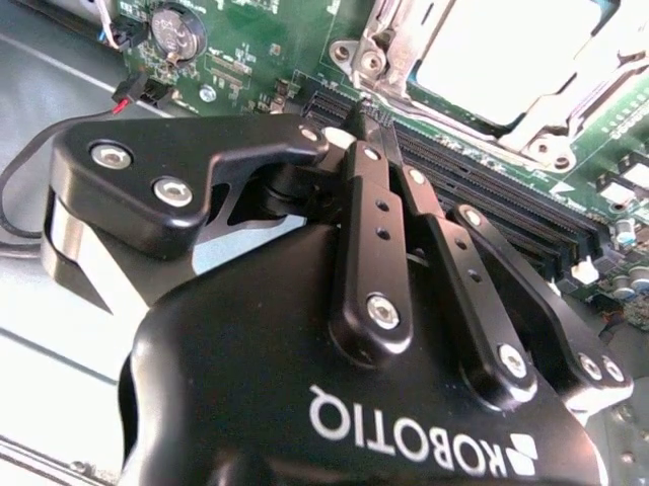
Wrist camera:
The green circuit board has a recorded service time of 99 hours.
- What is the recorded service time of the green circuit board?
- 99 hours
- From the camera's point of view, is pixel (70, 69) or the spot located at (368, 63) farther away?
- pixel (70, 69)
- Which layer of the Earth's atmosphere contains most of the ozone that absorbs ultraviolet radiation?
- The stratosphere contains most of the ozone that absorbs ultraviolet radiation.
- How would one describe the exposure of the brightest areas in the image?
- The brightest areas are overexposed and appear washed out to white.
- How much distance separates the camera from the silvery cpu cover located at (533, 122)?
- 13.9cm
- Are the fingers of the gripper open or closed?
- The fingers of the gripper appear to be closed or nearly closed together.
- So how far away from us is pixel (633, 102) in this picture?
- 13.0cm
- how much further back is the coin battery located at (172, 30) compared to pixel (57, 452)
- 4.7cm
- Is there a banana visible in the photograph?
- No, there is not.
